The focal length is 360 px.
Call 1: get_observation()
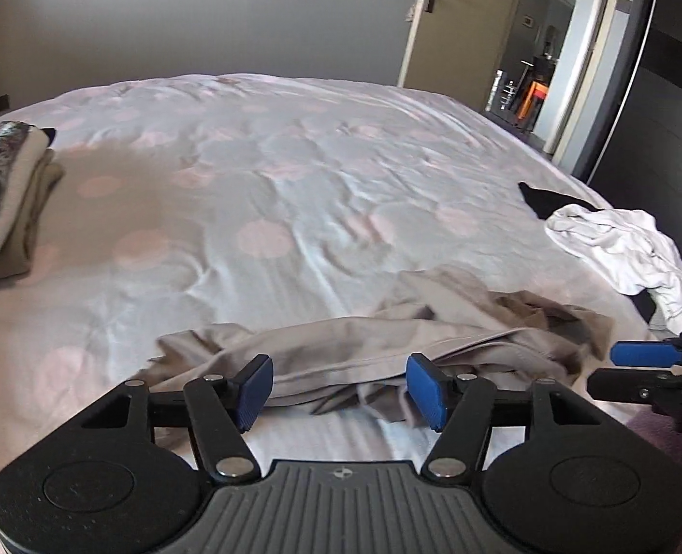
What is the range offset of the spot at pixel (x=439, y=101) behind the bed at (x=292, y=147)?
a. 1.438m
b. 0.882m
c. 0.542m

c.

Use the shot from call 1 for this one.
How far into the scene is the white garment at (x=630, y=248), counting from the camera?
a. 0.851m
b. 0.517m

b.

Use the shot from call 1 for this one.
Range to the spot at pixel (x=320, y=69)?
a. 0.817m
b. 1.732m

b.

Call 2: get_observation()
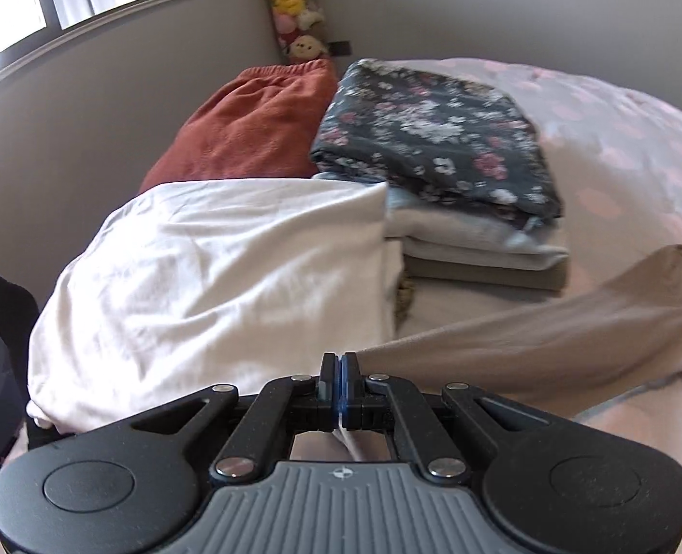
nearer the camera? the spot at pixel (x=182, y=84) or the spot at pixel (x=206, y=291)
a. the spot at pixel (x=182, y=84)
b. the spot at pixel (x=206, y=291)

b.

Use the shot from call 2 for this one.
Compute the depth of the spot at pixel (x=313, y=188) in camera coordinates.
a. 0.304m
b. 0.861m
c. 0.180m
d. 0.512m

a.

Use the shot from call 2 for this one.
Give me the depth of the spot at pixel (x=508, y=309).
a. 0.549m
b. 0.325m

b.

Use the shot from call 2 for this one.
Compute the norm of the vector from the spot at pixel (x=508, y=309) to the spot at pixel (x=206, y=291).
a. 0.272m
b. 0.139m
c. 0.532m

a.

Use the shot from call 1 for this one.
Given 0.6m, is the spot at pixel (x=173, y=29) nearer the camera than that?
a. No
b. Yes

a.

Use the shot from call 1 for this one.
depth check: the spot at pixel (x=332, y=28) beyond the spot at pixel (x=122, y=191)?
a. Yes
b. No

a.

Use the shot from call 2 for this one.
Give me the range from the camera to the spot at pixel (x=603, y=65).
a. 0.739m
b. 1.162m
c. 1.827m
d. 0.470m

b.

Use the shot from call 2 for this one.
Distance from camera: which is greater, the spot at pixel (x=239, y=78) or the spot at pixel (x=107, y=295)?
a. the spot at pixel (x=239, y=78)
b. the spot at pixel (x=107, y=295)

a.

